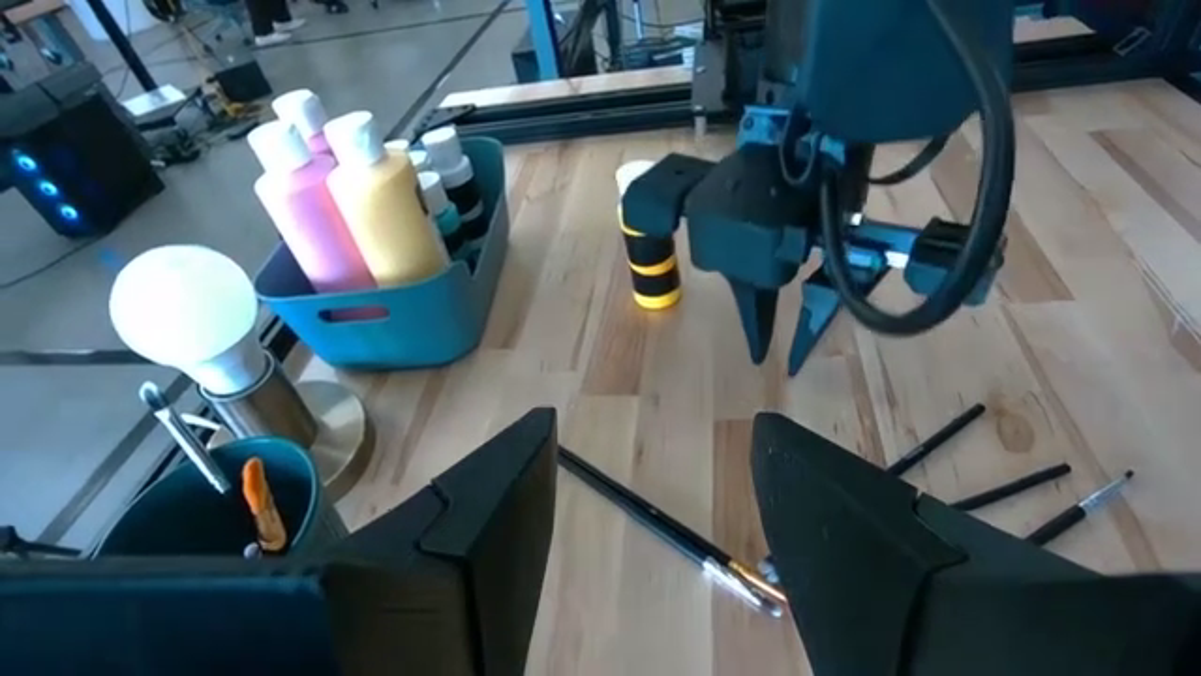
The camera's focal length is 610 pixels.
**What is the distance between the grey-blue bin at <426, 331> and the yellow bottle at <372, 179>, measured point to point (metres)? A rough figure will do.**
0.10

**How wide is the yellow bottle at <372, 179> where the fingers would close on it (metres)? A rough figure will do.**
0.05

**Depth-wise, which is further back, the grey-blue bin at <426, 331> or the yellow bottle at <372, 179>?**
grey-blue bin

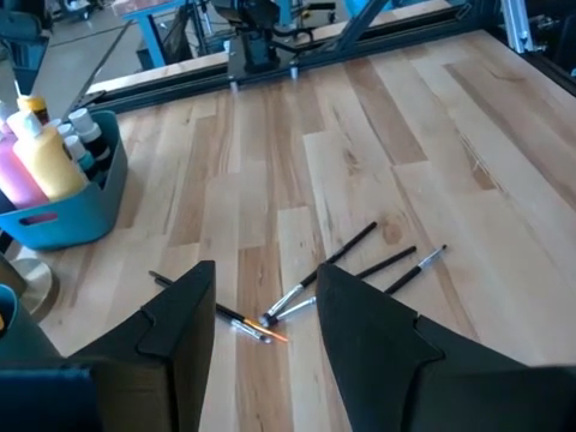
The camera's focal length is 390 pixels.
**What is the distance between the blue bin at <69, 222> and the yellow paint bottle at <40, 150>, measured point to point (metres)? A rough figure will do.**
0.09

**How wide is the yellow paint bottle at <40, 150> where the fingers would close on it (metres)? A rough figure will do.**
0.05

